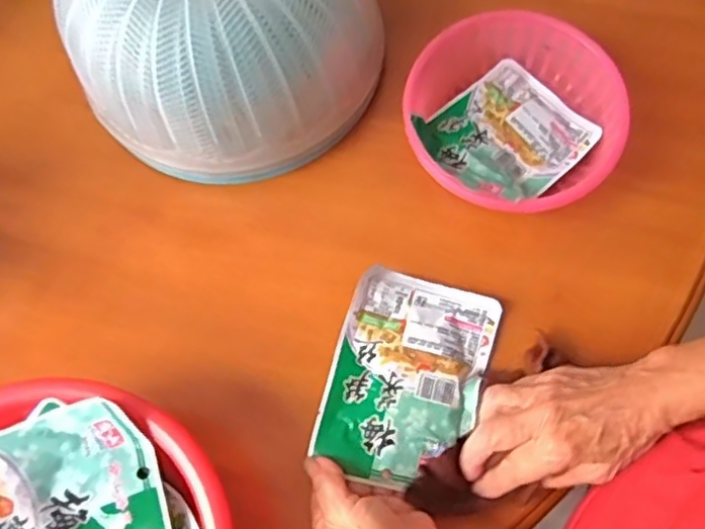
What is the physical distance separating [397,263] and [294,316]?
0.288ft

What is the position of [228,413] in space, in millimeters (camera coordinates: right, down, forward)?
(-88, 109, 511)

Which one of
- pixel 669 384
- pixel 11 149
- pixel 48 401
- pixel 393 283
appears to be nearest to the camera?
pixel 669 384

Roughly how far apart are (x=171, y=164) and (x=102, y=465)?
23.2 cm

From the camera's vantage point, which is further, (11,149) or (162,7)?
(11,149)

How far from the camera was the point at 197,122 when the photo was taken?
0.499 metres

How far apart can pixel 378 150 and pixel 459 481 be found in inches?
10.58

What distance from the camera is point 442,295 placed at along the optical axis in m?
0.510

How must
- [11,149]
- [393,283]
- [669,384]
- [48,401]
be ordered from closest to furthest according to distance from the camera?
[669,384] → [48,401] → [393,283] → [11,149]

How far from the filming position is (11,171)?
584 millimetres

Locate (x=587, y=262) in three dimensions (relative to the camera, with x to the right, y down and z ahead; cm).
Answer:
(18.5, -0.2, 51.2)

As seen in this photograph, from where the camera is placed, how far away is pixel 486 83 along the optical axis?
21.79 inches

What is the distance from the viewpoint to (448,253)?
0.527 metres

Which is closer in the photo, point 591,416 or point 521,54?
point 591,416

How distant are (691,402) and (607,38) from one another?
34.8cm

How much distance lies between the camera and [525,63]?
1.844ft

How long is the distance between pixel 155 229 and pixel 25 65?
198 mm

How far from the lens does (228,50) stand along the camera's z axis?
0.472 metres

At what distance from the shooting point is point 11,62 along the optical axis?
625 millimetres

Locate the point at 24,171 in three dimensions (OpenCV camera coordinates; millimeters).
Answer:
(-258, -74, 583)

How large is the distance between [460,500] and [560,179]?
0.260m

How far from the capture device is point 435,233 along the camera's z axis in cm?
53.1

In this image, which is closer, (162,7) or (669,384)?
(669,384)
